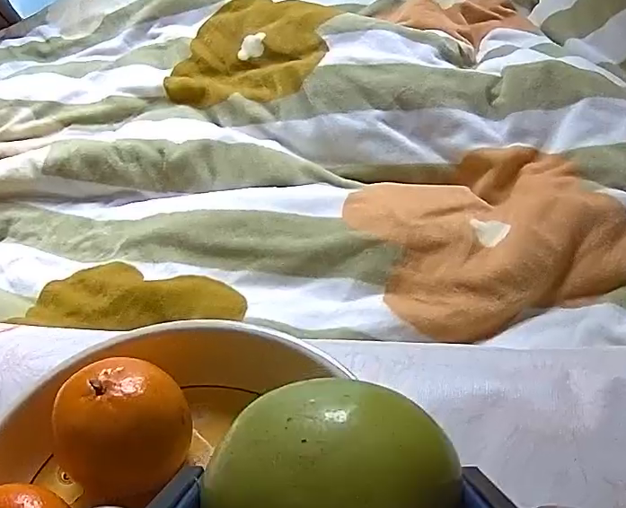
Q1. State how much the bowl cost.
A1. Can't tell from the photo.

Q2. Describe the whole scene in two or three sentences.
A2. A large green fruit, possibly a mango, is held between dark gripper jaws at the bottom of the view. Beside it is a pale bowl containing orange citrus-like fruit. Behind them is a rumpled fabric with green and white stripes and big mustard and orange flowers.

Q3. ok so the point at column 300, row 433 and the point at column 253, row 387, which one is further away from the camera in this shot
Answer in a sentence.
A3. It would be the point at column 253, row 387.

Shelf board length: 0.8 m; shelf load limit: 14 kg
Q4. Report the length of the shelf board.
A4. 0.8 m

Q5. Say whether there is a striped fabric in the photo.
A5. Yes, there is a striped fabric in the photo.

